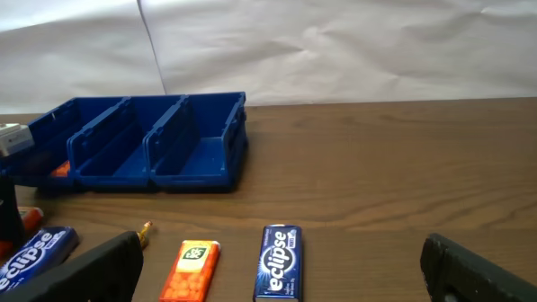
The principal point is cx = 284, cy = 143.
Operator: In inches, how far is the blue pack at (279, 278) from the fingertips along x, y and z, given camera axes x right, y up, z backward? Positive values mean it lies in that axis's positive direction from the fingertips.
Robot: [-0.2, -3.3, -5.8]
